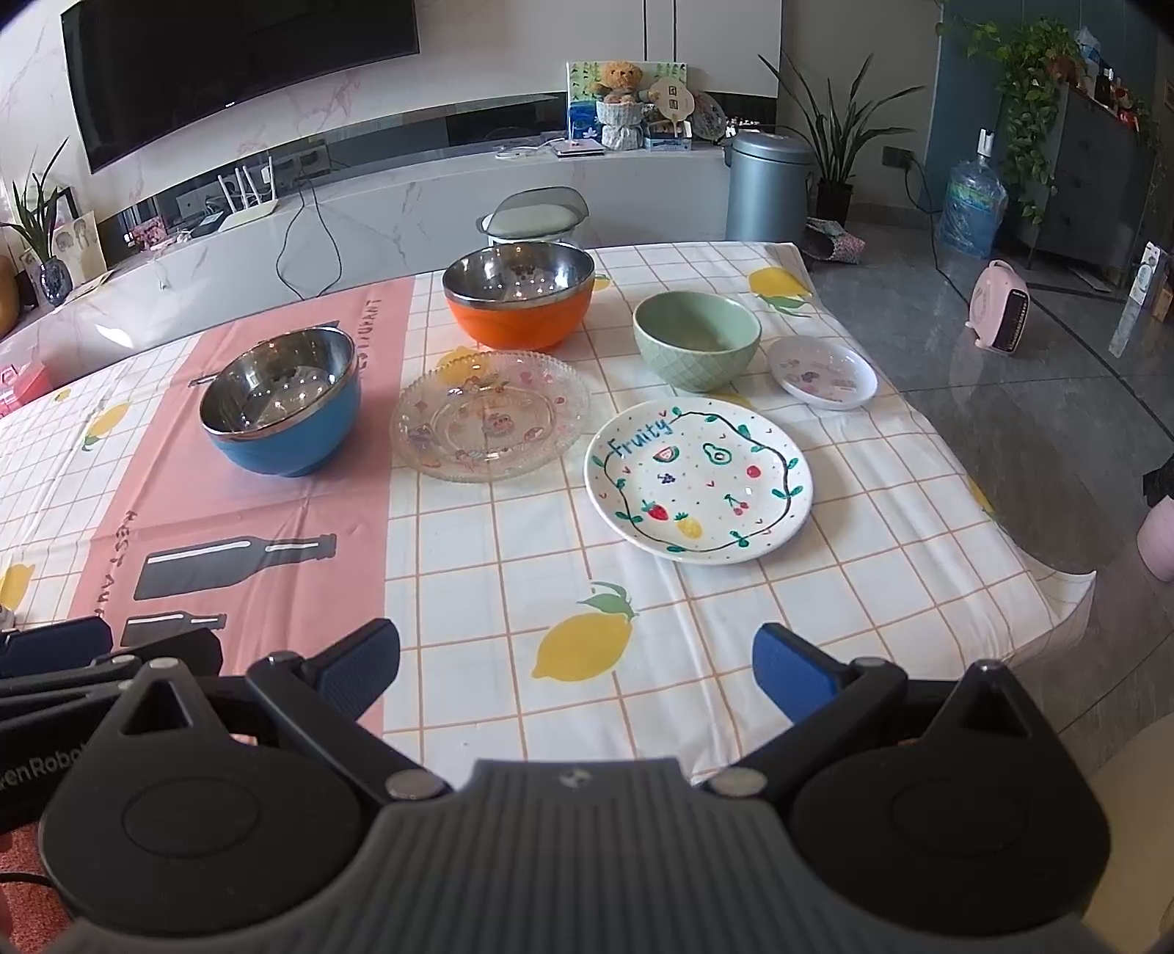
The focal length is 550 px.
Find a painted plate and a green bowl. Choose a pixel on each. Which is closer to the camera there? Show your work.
Painted plate: pixel (690, 478), depth ≈ 34.0 cm
Green bowl: pixel (687, 323), depth ≈ 42.3 cm
Depths: 34.0 < 42.3
Answer: painted plate
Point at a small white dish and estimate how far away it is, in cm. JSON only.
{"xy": [821, 372], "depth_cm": 41.9}
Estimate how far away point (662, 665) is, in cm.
26.2
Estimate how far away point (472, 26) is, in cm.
116.3
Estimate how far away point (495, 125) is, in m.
1.459
